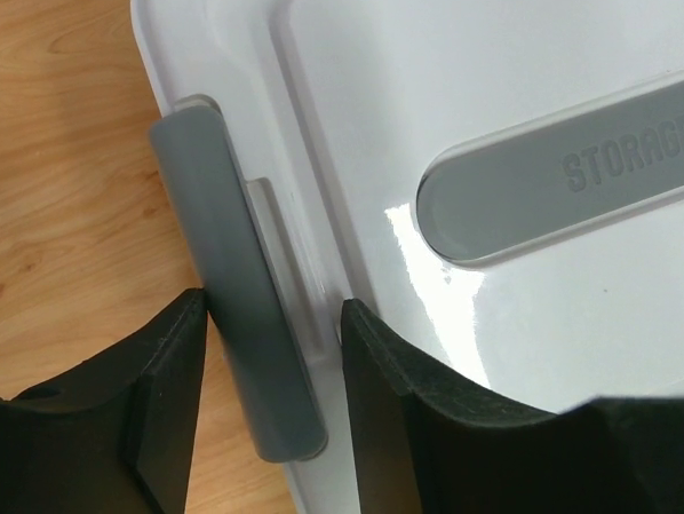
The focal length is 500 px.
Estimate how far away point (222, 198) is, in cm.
13.8
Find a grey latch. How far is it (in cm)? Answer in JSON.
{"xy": [189, 136], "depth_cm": 13.6}
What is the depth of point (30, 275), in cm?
27.9
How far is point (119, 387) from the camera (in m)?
0.077
